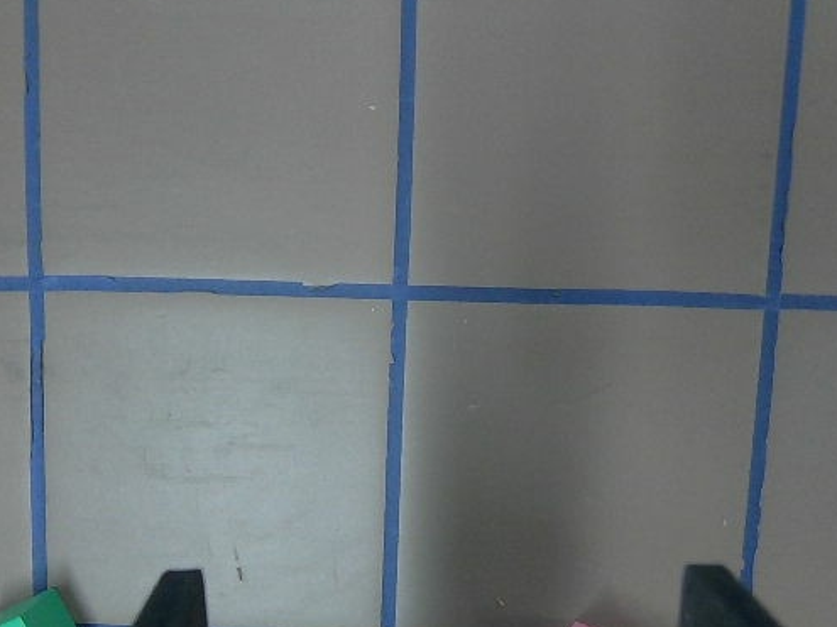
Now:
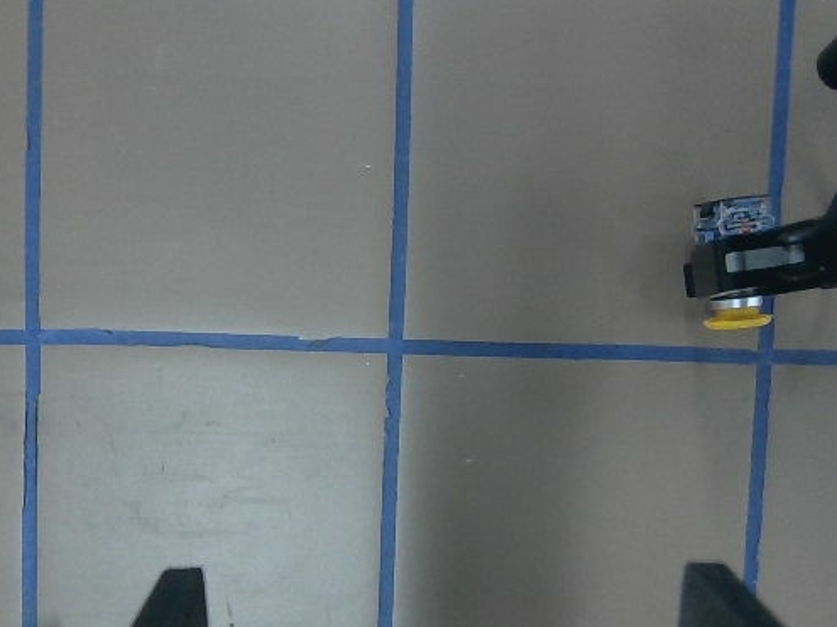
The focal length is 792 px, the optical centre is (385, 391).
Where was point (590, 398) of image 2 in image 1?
[596, 344]
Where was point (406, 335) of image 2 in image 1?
[411, 281]
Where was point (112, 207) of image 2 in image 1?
[113, 150]
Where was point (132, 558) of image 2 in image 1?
[140, 504]
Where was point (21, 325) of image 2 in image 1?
[23, 271]
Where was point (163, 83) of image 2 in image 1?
[162, 22]
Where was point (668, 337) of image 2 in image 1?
[675, 282]
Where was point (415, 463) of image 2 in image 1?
[419, 410]
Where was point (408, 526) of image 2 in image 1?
[413, 472]
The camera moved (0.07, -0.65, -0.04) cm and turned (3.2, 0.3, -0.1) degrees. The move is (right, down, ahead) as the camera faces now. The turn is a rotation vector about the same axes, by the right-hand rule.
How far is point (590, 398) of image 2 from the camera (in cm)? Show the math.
Same point in image 1: (596, 344)
Lens distortion: small
Without the rotation = (596, 344) rotated by (-3.2, -0.3, 0.1) degrees = (591, 389)
Shift in y = 389 - 398 = -9 px, too small to triangulate
Estimated depth ≈ 51.4 cm
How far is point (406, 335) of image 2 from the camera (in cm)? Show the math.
Same point in image 1: (411, 281)
Lens distortion: small
Without the rotation = (411, 281) rotated by (-3.2, -0.3, 0.1) degrees = (407, 326)
Shift in y = 326 - 335 = -9 px, too small to triangulate
Estimated depth ≈ 51.4 cm
